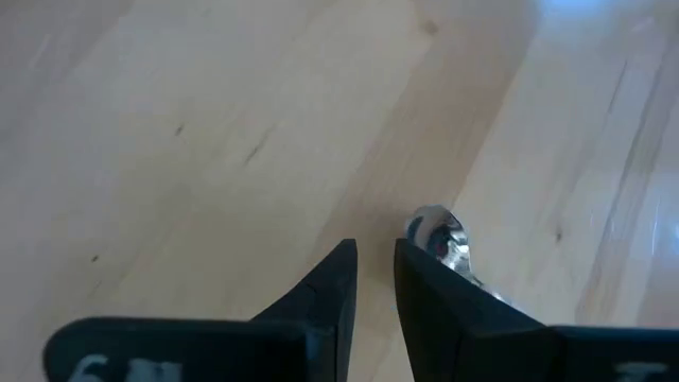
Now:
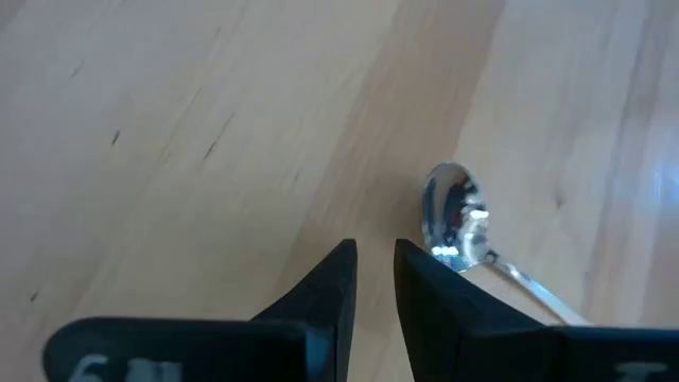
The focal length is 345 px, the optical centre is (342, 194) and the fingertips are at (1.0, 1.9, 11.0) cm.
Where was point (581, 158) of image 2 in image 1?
[581, 202]
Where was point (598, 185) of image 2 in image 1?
[596, 228]
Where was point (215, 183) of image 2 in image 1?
[251, 188]
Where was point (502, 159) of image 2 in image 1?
[502, 197]
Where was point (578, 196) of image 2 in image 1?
[575, 236]
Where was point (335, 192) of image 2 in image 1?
[349, 213]
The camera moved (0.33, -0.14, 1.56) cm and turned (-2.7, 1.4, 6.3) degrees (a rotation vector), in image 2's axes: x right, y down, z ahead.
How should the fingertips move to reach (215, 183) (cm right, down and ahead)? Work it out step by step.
Match in image 1: (251, 188)
Lens distortion: small
With the camera's turn undone = (251, 188) rotated by (2.7, -1.4, -6.3) degrees = (241, 182)
Shift in x = 241 - 215 = 26 px
Pixels from centre = 241 - 342 = -101 px
Depth = (focal length × move right - pixels from centre × move ahead) / shift = (345 × 0.33 - (-101) × 1.56) / 26 = (113.85 - (-157.56)) / 26 = 271.41 / 26 = 10.4 cm
Right of the camera = (x - centre x) × depth / focal length = (215 - 342) × 10.4 / 345 = -3.8 cm
Down from the camera = (y - centre y) × depth / focal length = (183 - 194) × 10.4 / 345 = -0.3 cm
Offset = (right, down, depth) - fingertips = (-3.8, -0.3, 10.4) - (1.0, 1.9, 11.0) = (-4.8, -2.2, -0.6) cm
Between the fingers? no
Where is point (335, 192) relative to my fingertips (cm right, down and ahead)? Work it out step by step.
Match in image 1: (349, 213)
Lens distortion: small
With the camera's turn undone = (349, 213) rotated by (2.7, -1.4, -6.3) degrees = (342, 196)
Shift in x = 342 - 335 = 7 px, too small to triangulate
Depth by eye ≈ 11.8 cm
Right of the camera = (x - centre x) × depth / focal length = (335 - 342) × 11.8 / 345 = -0.2 cm
Down from the camera = (y - centre y) × depth / focal length = (192 - 194) × 11.8 / 345 = -0.1 cm
Offset = (right, down, depth) - fingertips = (-0.2, -0.1, 11.8) - (1.0, 1.9, 11.0) = (-1.2, -2.0, 0.8) cm
Between the fingers? maybe
